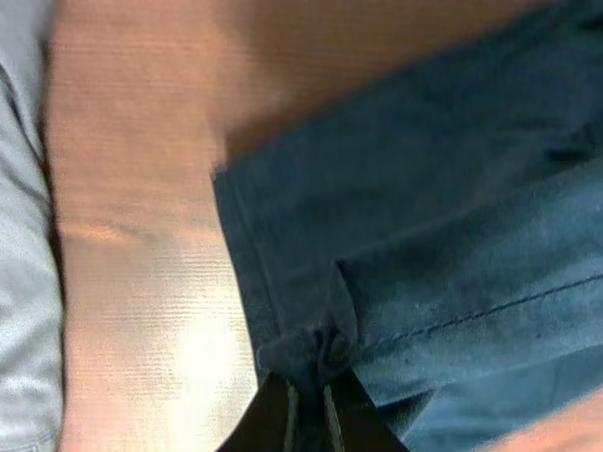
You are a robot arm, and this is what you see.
How far off is pixel (108, 35) from whoever took this picture?
10.3 in
How far off is pixel (23, 142) from whoever took this picture?
9.9 in
How far off is pixel (113, 389) from whoever took this picture?
12.0 in
How far off is pixel (214, 382) from whoever took this picture?
12.2 in
How far off is pixel (408, 166) from whoever took this picture?
10.8 in
